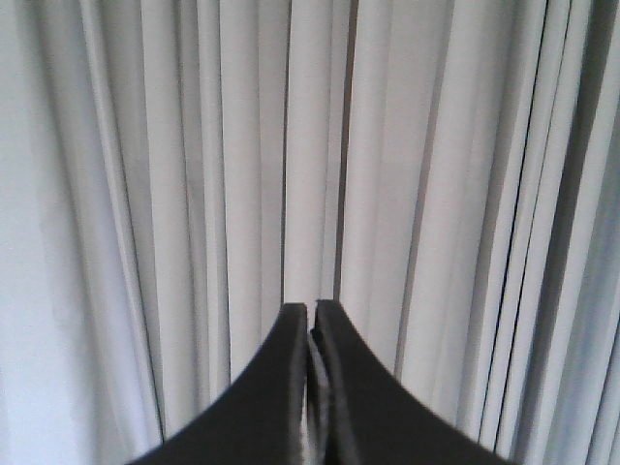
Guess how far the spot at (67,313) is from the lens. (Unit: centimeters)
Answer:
about 76.2 cm
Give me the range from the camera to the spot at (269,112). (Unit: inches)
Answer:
about 28.7 in
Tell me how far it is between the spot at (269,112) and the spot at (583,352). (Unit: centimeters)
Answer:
about 64.5 cm
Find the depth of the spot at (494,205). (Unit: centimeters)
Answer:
about 72.9 cm
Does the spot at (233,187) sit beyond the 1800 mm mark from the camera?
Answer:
no
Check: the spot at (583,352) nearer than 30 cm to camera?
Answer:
no
